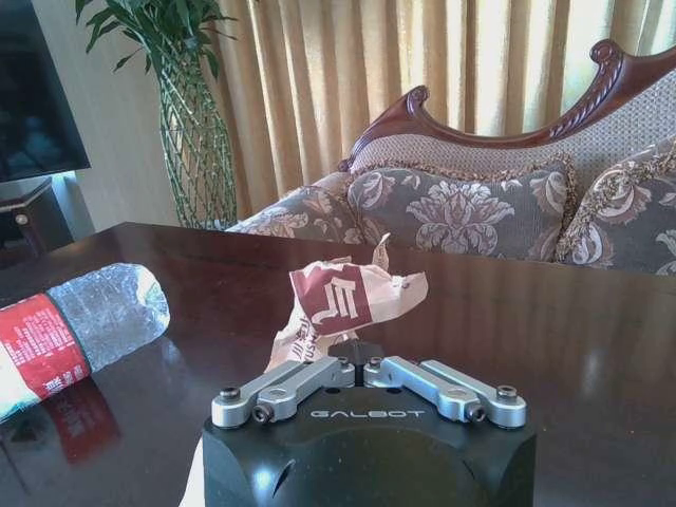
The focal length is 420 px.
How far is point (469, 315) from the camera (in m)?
0.303
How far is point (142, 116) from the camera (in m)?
2.536
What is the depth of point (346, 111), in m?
2.226
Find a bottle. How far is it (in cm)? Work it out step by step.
Pixel: (61, 333)
Opposite edges: (49, 290), (90, 373)
Size in the image = sqrt((90 - 49)^2 + (373 - 290)^2) = 93 px
Real size ≈ 6.1 cm
Distance from the camera = focal length * real size / size in the image = 420 * 6.1 / 93 = 27.5 cm
